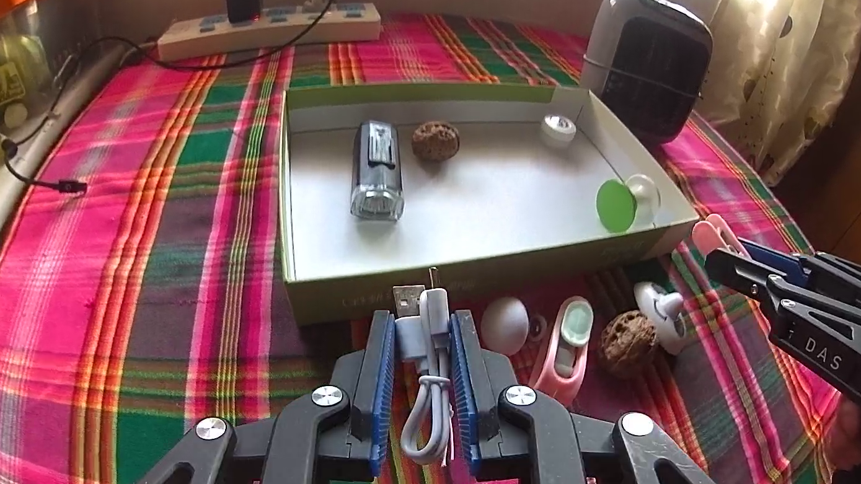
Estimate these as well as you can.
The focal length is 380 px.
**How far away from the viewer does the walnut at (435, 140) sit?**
Close to 22.9 centimetres.

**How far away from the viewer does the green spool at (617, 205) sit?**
Close to 21.5 centimetres.

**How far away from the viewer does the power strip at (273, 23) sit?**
Close to 34.4 centimetres.

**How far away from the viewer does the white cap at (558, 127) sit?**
Close to 26.3 centimetres.

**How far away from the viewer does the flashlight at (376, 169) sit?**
Close to 20.0 centimetres.

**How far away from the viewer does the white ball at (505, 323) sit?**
Close to 15.0 centimetres.

